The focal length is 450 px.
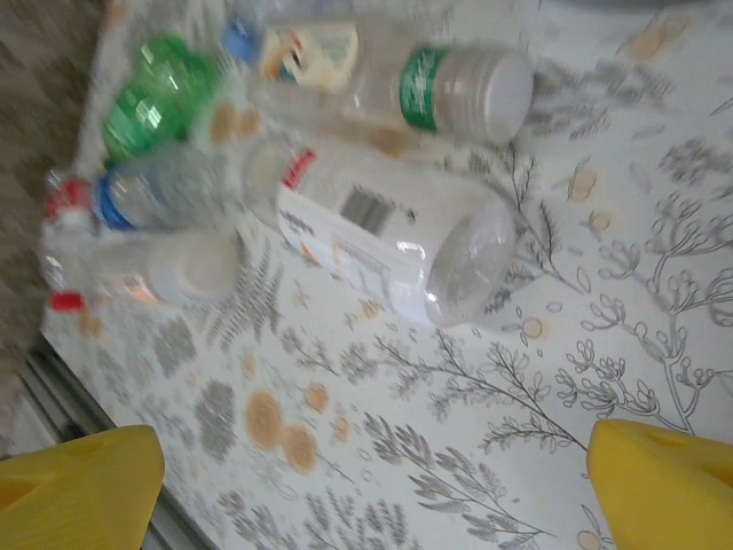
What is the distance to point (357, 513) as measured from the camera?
0.26 m

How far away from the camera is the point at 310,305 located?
0.30m

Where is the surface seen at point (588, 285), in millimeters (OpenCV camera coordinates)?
(94, 5, 192)

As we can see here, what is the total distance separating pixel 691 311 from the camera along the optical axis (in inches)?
6.61

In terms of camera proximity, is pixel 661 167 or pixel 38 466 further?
pixel 661 167

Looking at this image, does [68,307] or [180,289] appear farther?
[68,307]

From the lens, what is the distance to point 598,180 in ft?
0.63

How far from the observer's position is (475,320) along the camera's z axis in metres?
0.22

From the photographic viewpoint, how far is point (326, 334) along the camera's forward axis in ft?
0.94

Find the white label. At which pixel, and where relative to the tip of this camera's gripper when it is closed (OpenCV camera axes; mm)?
(389,248), offset (7, -46, 85)

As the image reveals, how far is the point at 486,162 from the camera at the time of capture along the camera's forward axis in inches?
8.95

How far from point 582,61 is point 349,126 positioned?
0.13m

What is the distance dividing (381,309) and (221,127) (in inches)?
9.39

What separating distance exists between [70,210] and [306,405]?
406mm

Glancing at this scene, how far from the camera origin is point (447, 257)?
0.551ft

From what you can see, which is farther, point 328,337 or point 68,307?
point 68,307

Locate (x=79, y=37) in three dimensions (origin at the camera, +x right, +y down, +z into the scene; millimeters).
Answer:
(-421, -344, 640)

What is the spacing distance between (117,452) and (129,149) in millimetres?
390
